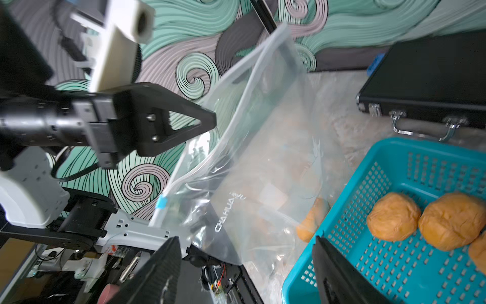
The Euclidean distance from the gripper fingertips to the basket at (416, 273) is 37.1 centimetres.
